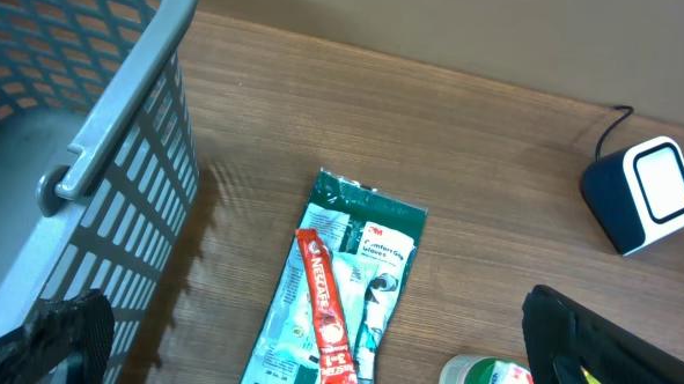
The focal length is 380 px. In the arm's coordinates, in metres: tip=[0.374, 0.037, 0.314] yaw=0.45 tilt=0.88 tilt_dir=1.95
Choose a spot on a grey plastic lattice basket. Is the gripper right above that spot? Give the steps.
Grey plastic lattice basket: pixel (73, 146)
Spot straight below the gripper: (295, 334)
Gap right in the image: about -0.105 m
Gap up in the image: about 0.068 m
Image right, in the arm's axes = (cos(yaw), sin(yaw)) = (cos(0.45), sin(0.45)) = (0.900, 0.435)
Image up, in the arm's axes = (-sin(yaw), cos(yaw)) = (-0.435, 0.900)
Move = gap right * image right + gap up * image up = -0.105 * (0.900, 0.435) + 0.068 * (-0.435, 0.900) = (-0.124, 0.016) m
Target = tip + move = (0.374, 0.037) + (-0.124, 0.016) = (0.250, 0.053) m
Distance to move = sqrt((-0.124)^2 + 0.016^2) = 0.125 m
Lined up (within 0.02 m)? 0.125 >= 0.02, so no
